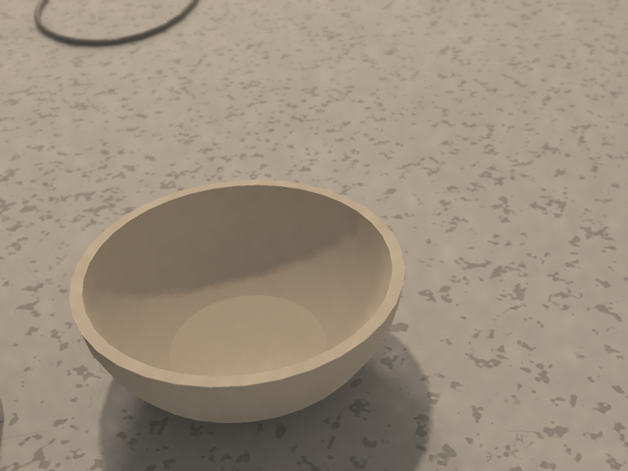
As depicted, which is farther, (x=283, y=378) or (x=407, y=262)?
(x=407, y=262)

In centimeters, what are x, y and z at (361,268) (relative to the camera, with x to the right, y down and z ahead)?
(1.3, 0.9, 20.1)

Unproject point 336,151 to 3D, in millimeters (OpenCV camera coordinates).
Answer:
(9, -34, 294)

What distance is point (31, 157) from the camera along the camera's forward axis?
0.979 ft

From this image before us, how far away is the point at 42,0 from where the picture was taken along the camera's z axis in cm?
46.1

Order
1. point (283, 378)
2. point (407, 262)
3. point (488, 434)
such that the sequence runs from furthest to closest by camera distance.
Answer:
1. point (407, 262)
2. point (488, 434)
3. point (283, 378)

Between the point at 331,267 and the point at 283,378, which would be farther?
the point at 331,267

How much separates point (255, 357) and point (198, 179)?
10.5 cm

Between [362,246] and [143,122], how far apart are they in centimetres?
15.9

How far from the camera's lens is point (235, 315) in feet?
0.683

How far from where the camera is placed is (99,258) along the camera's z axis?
189 mm

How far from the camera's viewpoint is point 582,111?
316 millimetres

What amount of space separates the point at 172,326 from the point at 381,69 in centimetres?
20.4

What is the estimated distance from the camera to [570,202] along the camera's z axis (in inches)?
10.15

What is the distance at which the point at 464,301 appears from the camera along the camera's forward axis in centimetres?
21.6

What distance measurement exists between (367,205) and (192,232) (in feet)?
0.238

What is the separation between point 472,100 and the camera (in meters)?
0.329
